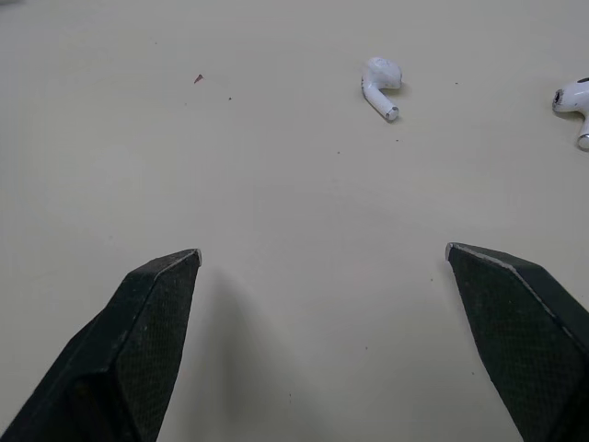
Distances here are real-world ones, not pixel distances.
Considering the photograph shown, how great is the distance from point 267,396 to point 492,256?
0.224 feet

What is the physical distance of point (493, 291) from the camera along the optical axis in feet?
0.256

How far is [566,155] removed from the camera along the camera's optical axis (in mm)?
138

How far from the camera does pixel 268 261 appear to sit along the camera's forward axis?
0.388 feet

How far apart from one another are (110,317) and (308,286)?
0.063 m

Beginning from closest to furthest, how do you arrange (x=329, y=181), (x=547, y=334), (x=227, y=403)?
(x=547, y=334), (x=227, y=403), (x=329, y=181)

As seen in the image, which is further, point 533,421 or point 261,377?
point 261,377

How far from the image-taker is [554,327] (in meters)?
0.061

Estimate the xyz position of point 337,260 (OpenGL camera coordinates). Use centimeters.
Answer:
(1.3, -1.2, -11.6)

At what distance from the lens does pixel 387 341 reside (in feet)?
0.329

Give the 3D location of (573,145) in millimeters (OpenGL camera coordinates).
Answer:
(110, 31, -141)

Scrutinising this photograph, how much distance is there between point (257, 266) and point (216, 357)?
31mm

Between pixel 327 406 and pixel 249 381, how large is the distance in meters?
0.022

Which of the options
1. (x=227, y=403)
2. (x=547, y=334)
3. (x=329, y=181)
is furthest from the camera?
(x=329, y=181)

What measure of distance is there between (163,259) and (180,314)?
1.5 centimetres

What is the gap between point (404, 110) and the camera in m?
0.157

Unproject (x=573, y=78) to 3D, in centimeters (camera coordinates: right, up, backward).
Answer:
(12.5, 6.5, -16.0)

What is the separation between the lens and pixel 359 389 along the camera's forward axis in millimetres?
95

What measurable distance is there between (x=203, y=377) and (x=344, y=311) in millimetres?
45

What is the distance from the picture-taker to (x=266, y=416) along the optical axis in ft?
0.309

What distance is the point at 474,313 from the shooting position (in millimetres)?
86

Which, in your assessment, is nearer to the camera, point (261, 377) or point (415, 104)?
point (261, 377)
